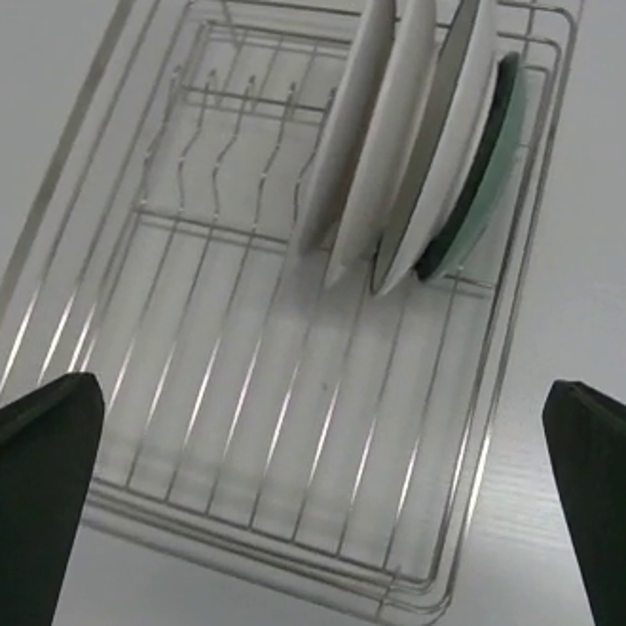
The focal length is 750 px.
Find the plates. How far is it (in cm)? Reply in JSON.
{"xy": [403, 129], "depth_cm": 38.1}
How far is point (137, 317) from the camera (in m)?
0.557
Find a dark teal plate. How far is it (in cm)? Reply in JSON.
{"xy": [497, 167], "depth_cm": 40.0}
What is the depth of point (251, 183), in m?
0.575
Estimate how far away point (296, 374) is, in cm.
52.1
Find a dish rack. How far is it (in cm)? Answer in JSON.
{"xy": [52, 300], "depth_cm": 57.4}
